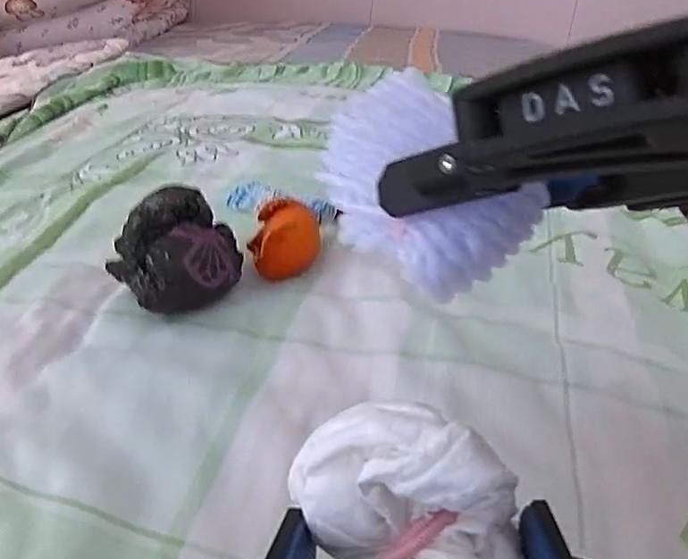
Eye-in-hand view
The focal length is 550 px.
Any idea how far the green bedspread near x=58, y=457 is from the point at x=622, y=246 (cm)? around 41.9cm
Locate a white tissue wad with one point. x=406, y=484
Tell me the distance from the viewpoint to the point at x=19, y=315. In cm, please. around 30.6cm
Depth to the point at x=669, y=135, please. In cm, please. around 8.6cm
